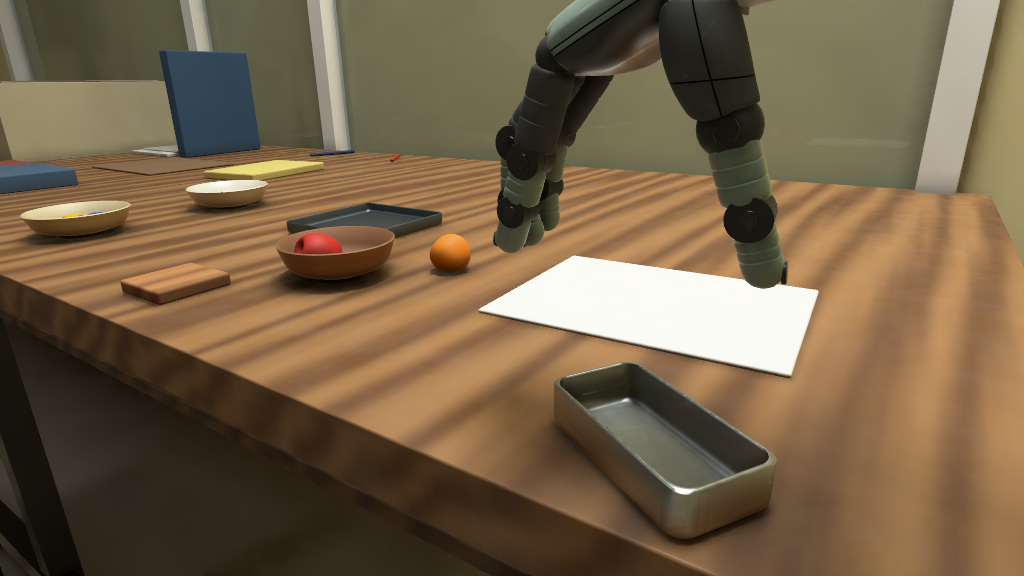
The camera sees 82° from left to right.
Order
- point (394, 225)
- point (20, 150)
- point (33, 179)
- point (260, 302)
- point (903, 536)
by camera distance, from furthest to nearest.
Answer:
point (20, 150) > point (33, 179) > point (394, 225) > point (260, 302) > point (903, 536)

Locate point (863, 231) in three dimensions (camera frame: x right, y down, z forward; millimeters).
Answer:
(472, -76, 795)

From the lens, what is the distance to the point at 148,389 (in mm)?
528

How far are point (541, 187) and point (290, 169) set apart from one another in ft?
3.929

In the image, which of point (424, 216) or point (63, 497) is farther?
point (63, 497)

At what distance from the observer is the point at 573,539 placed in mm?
287

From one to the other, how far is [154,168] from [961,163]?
174.6cm

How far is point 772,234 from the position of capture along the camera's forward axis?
266mm

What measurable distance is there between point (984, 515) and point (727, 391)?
0.145 m

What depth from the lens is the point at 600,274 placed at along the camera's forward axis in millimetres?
623

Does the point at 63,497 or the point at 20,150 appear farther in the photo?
the point at 20,150

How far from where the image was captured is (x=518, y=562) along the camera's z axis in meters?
0.314

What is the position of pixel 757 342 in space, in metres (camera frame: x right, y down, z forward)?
(0.189, 0.042, 0.456)

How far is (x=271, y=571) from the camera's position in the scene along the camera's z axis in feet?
4.057

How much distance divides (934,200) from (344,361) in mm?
1010

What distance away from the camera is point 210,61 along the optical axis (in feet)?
5.840

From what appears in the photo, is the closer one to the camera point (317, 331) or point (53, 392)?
point (317, 331)

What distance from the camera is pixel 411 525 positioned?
36.0 cm

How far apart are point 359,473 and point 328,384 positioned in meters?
0.069

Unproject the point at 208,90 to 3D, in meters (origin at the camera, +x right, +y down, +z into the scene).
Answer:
(-0.917, -0.597, 1.788)

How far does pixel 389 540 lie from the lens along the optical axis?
1315 mm

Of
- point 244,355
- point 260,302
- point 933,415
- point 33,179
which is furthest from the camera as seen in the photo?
point 33,179

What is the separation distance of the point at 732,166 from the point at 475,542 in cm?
23.8
